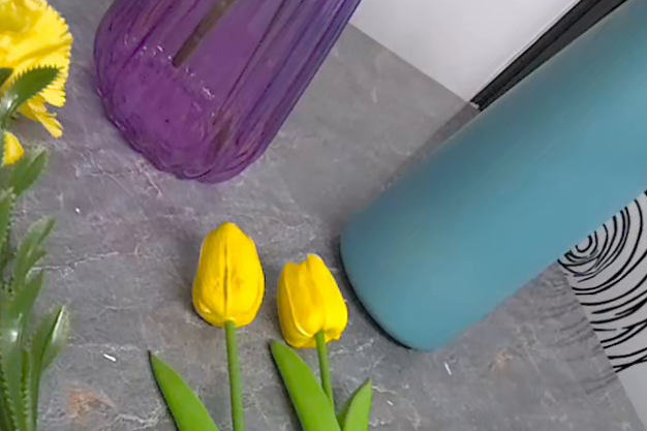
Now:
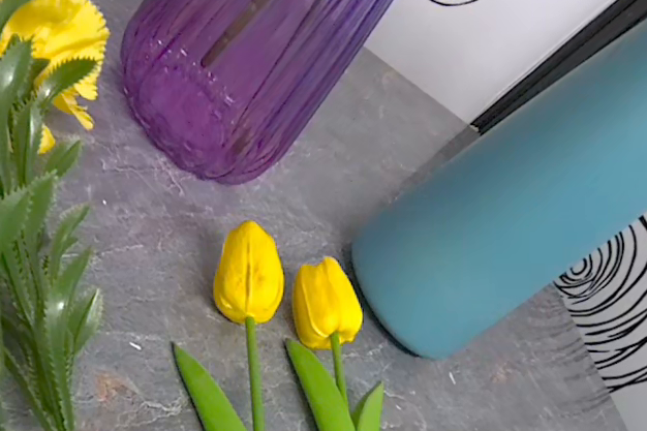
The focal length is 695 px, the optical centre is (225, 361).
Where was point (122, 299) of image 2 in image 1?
[96, 309]
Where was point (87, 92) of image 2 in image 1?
[54, 99]
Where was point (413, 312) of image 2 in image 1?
[405, 304]
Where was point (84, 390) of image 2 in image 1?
[54, 407]
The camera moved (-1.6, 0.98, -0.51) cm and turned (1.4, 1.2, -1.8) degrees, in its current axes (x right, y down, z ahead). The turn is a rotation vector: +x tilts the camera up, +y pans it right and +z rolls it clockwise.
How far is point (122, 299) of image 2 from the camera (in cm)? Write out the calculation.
Match in image 1: (96, 309)
Lens distortion: small
Without the rotation = (96, 309) rotated by (-1.4, -1.2, 1.8) degrees = (83, 322)
Disparity in x = 83 - 122 = -39 px
Pixels from centre = 83 - 225 = -142 px
Depth = (focal length · move right - pixels from centre · move ahead) / disparity = (695 · (-1.6) - (-142) · (-0.51)) / (-39) = (-1112 - 72.42) / (-39) = -1184.42 / (-39) = 30.4 cm
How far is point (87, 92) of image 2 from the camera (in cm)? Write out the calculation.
Match in image 1: (54, 99)
Lens distortion: small, but non-square pixels can throw off triangulation
Estimated depth ≈ 31.1 cm
